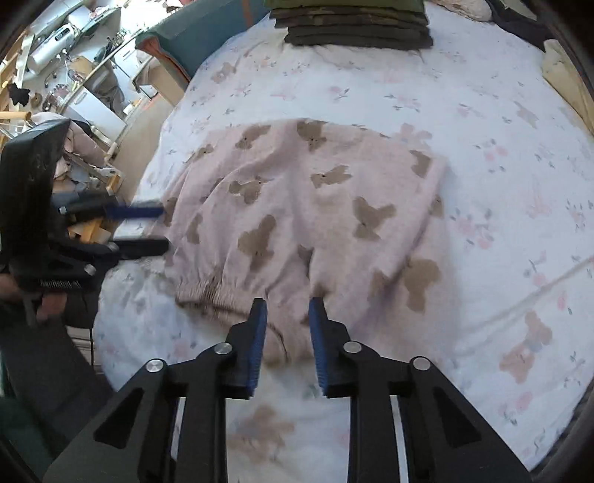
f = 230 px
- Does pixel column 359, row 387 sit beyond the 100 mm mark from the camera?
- no
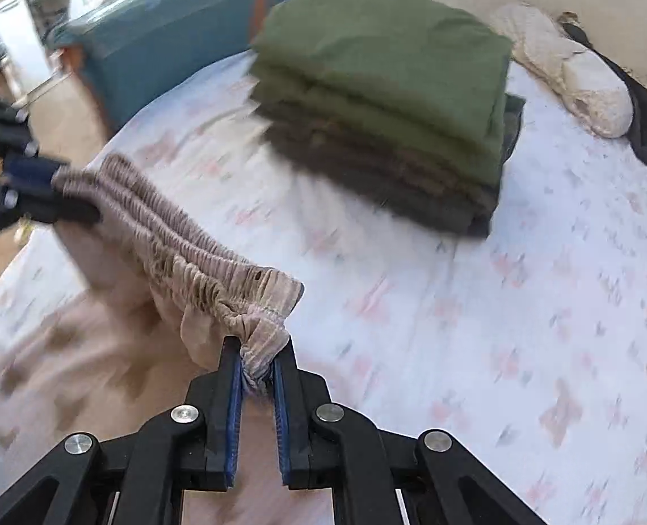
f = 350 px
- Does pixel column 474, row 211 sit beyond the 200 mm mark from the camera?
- yes
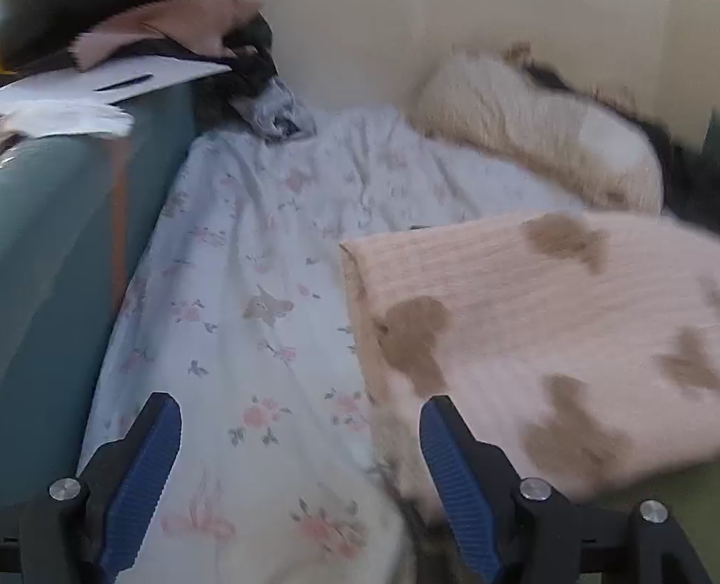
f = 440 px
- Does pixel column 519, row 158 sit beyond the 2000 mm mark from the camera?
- no
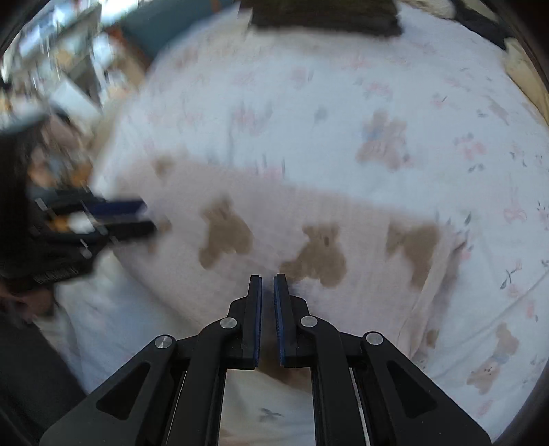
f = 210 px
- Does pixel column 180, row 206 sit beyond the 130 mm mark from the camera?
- yes
